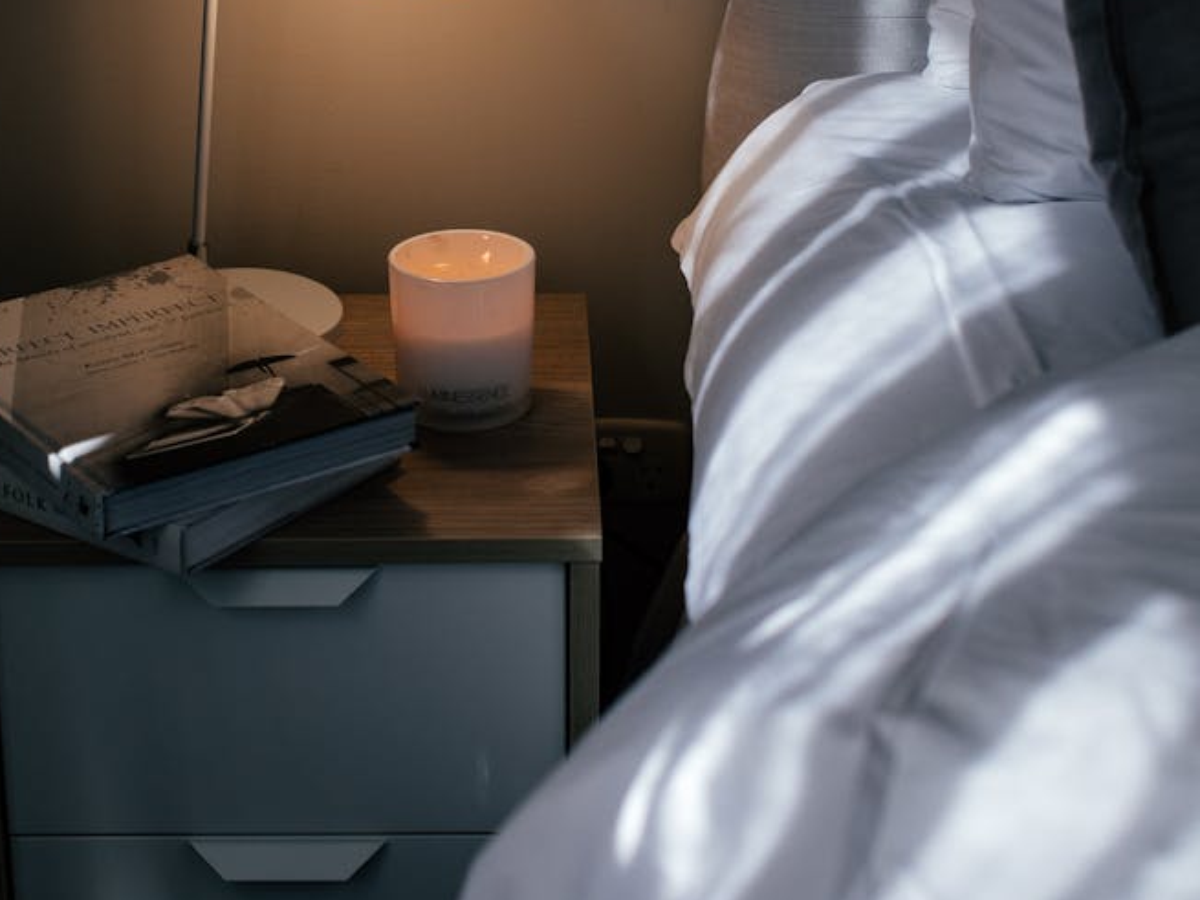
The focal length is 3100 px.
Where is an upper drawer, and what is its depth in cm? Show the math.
Position in the image: (279, 699)
Edge pixels: (0, 706), (565, 690)
Size in pixels = sqrt((565 - 0)**2 + (706 - 690)**2) = 565 px
True size ~ 35.2 cm
Depth = focal length * true size / size in pixels = 3100 * 35.2 / 565 = 193.1 cm
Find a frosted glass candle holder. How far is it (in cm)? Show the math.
Position in the image: (464, 325)
Edge pixels: (457, 230), (471, 431)
Size in pixels = sqrt((471 - 457)**2 + (431 - 230)**2) = 201 px
True size ~ 12.9 cm
Depth = focal length * true size / size in pixels = 3100 * 12.9 / 201 = 199.0 cm
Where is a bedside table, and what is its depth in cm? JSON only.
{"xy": [270, 783], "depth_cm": 194.6}
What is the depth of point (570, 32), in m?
2.25
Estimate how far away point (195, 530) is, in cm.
185.1
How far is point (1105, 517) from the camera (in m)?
1.42
